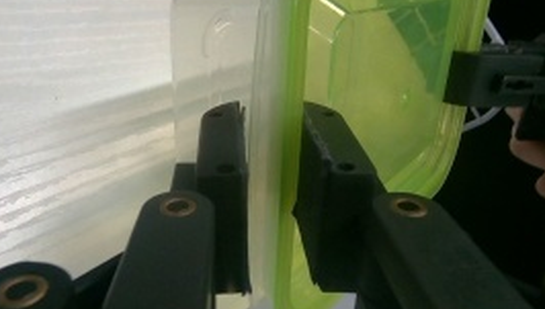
[request] Tell me how far into the scene the spot at pixel (x=373, y=265) sits, measured from the camera.
(A) 0.08 m
(B) 0.15 m
[reply] (A)
[request] camera to the tub located at (x=375, y=60) longer than camera to the spot at pixel (x=27, y=35)?
(A) No
(B) Yes
[reply] (A)
[request] Determine the distance from the spot at pixel (x=400, y=211) to the tub located at (x=375, y=60).
(A) 0.18 m
(B) 0.09 m
(C) 0.12 m
(D) 0.25 m
[reply] (C)
[request] Given the spot at pixel (x=189, y=232) and the spot at pixel (x=269, y=91), return the one farther from the camera.
(A) the spot at pixel (x=269, y=91)
(B) the spot at pixel (x=189, y=232)
[reply] (A)
[request] How much is the distance from the spot at pixel (x=201, y=252) to the spot at pixel (x=269, y=91)?
(A) 0.05 m
(B) 0.03 m
[reply] (A)
[request] How far is the spot at pixel (x=326, y=258) from where the picture was taken?
(A) 0.09 m
(B) 0.02 m
(C) 0.05 m
(D) 0.01 m
[reply] (A)
[request] Can you tell how far the spot at pixel (x=400, y=211) is from the camera?
(A) 0.08 m
(B) 0.02 m
(C) 0.04 m
[reply] (A)
[request] From the spot at pixel (x=326, y=258), how far is the spot at pixel (x=189, y=232) in meters?
[reply] 0.03 m
